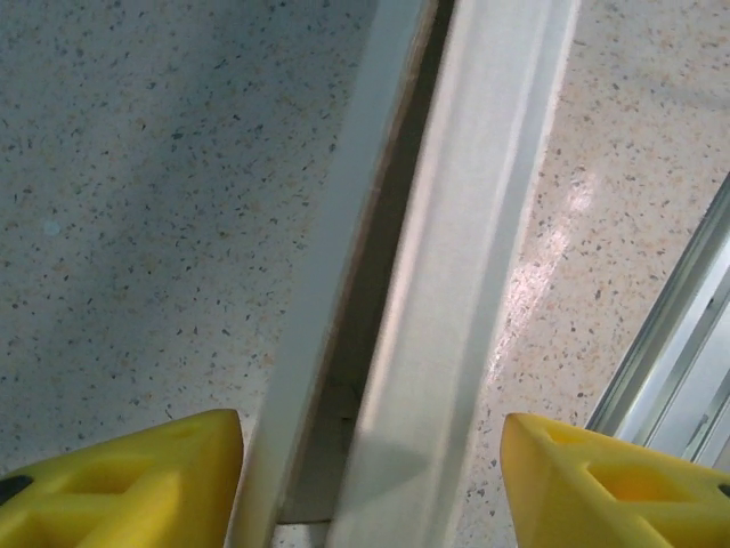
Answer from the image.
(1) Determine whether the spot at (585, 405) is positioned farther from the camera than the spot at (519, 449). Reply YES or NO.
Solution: YES
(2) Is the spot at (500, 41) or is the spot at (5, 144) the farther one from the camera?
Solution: the spot at (5, 144)
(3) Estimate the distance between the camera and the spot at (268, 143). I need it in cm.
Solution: approximately 21.5 cm
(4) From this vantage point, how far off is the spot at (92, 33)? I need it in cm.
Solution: approximately 20.6 cm
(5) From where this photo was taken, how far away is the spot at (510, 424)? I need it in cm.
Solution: approximately 8.9 cm
